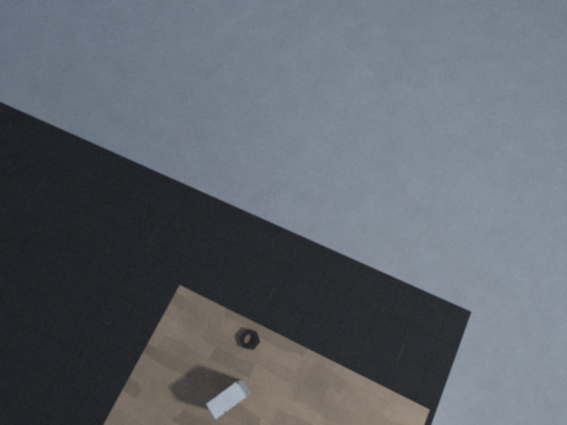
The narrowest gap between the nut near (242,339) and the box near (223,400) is 4 cm.
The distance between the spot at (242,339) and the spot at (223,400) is 11 cm.
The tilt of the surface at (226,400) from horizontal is 0°.
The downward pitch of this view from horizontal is 73°.
